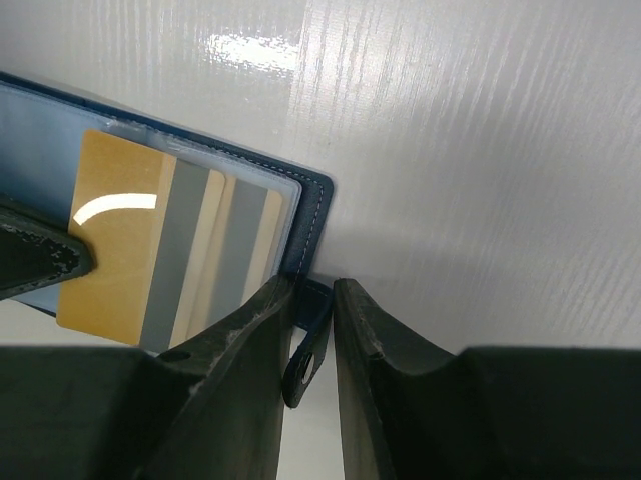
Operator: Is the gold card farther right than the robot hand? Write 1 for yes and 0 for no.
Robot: 0
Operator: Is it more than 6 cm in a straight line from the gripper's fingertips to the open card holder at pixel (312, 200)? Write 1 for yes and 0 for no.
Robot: 0
